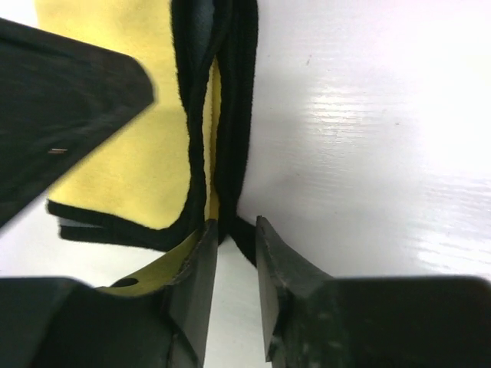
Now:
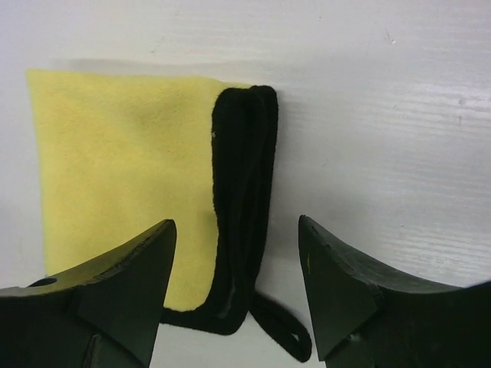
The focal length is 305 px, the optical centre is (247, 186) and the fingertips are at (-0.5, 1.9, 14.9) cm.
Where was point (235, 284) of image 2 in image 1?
[211, 195]
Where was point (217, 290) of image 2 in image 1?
[191, 206]
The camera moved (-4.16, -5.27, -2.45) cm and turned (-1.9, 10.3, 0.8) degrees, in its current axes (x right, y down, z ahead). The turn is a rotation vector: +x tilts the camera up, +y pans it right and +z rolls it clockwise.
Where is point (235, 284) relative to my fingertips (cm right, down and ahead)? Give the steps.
In image 1: (211, 195)
Lens distortion: small
Corrected for the turn = (211, 195) rotated by (1.9, -10.3, -0.8) degrees = (154, 186)
Disparity in y = 186 - 284 = -98 px
Pixels from centre = 186 - 186 = 0 px
Depth = (focal length * move down - pixels from centre * move ahead) / disparity = (305 * (-5.27) - 0 * (-2.45)) / (-98) = (-1607.35 - 0) / (-98) = -1607.35 / (-98) = 16.4 cm
Right of the camera = (x - centre x) * depth / focal length = (235 - 247) * 16.4 / 305 = -0.6 cm
Down from the camera = (y - centre y) * depth / focal length = (284 - 186) * 16.4 / 305 = 5.3 cm
Offset = (right, down, depth) - fingertips = (-0.6, 5.3, 16.4) - (-0.5, 1.9, 14.9) = (-0.1, 3.4, 1.5) cm
Would the fingertips close on that exact spot? no
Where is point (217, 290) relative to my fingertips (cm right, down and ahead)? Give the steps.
In image 1: (191, 206)
Lens distortion: small
Corrected for the turn = (191, 206) rotated by (1.9, -10.3, -0.8) degrees = (132, 198)
Disparity in y = 198 - 290 = -92 px
Pixels from centre = 198 - 186 = 12 px
Depth = (focal length * move down - pixels from centre * move ahead) / disparity = (305 * (-5.27) - 12 * (-2.45)) / (-92) = (-1607.35 - (-29.4)) / (-92) = -1577.95 / (-92) = 17.2 cm
Right of the camera = (x - centre x) * depth / focal length = (217 - 247) * 17.2 / 305 = -1.7 cm
Down from the camera = (y - centre y) * depth / focal length = (290 - 186) * 17.2 / 305 = 5.9 cm
Offset = (right, down, depth) - fingertips = (-1.7, 5.9, 17.2) - (-0.5, 1.9, 14.9) = (-1.2, 4.0, 2.3) cm
Would the fingertips close on that exact spot? no
